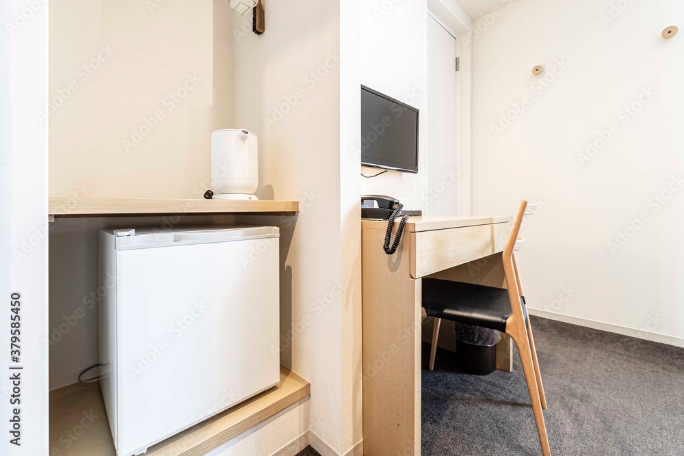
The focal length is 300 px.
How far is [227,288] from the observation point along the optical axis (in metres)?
1.02

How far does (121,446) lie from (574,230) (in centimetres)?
308

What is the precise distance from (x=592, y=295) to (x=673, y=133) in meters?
1.27

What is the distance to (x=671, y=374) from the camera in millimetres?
1743

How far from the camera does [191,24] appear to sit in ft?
4.99

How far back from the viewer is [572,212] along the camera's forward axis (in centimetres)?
251

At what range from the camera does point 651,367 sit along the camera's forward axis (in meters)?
1.83

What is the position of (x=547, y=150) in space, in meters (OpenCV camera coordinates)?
(1.77, -0.67, 2.62)

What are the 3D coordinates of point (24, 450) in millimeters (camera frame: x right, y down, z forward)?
(-712, 501, 684)

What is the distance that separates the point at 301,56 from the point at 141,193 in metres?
0.93

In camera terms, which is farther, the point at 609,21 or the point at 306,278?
the point at 609,21

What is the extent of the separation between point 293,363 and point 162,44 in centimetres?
158

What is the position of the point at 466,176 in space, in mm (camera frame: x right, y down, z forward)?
(1266, -527, 3088)

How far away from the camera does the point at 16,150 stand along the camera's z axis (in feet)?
2.16

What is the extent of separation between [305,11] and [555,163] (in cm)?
242

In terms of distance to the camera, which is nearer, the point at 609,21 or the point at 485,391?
the point at 485,391

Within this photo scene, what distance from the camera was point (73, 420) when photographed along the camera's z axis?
1.02 metres

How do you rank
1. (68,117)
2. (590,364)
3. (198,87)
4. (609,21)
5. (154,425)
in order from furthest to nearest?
(609,21) → (590,364) → (198,87) → (68,117) → (154,425)

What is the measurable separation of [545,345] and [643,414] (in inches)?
28.8

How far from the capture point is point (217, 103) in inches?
63.1

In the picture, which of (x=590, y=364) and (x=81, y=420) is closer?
(x=81, y=420)

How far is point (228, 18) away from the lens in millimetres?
1646

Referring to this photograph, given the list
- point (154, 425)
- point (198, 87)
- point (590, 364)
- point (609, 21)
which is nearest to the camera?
point (154, 425)
